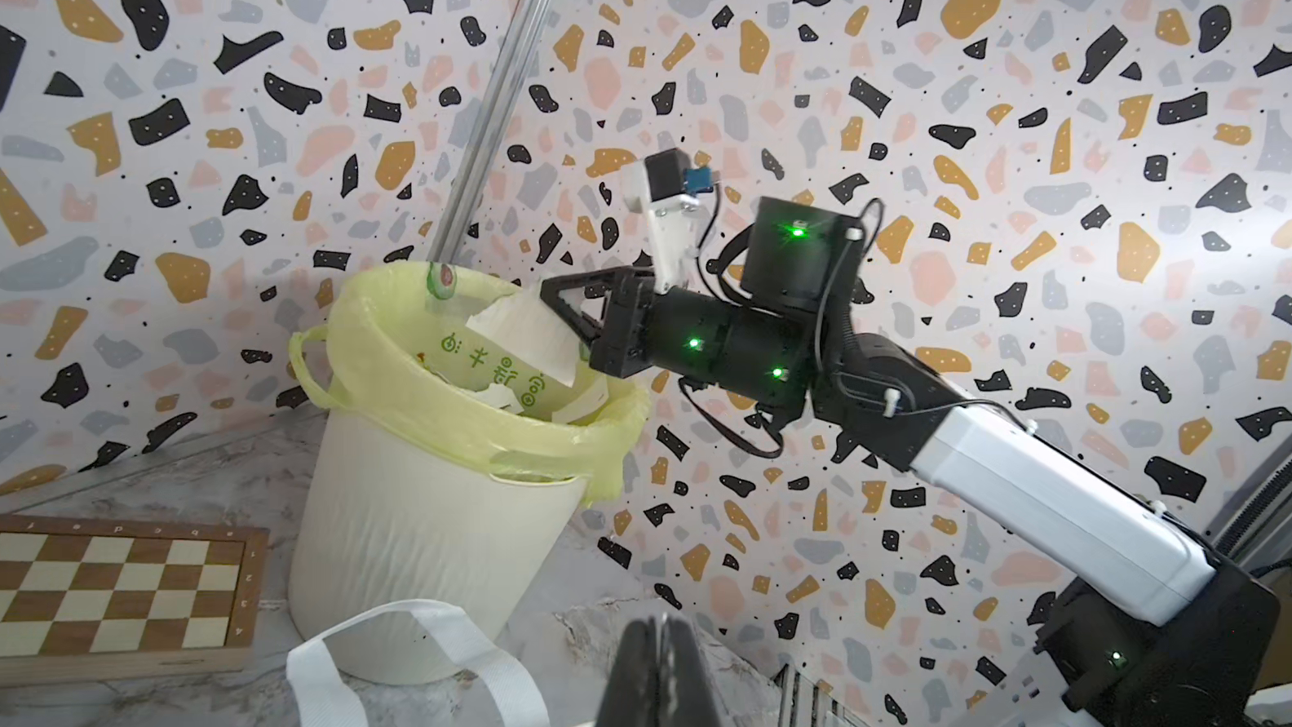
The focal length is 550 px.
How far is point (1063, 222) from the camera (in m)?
0.620
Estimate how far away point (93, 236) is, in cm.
45.5
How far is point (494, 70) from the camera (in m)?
0.758
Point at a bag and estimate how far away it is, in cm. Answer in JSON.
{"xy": [382, 352], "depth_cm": 39.0}
